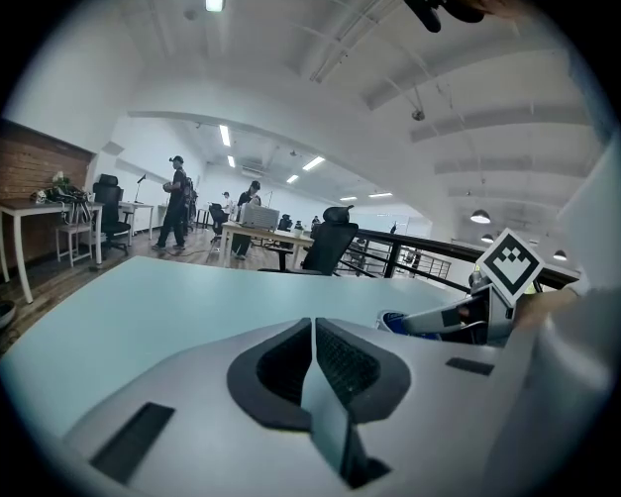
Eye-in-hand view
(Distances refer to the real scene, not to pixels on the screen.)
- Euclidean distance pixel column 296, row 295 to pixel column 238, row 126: 8.0 feet.
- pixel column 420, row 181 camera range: 10.7 feet.
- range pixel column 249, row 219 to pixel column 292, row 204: 12.3 feet.
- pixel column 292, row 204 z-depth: 16.7 feet.
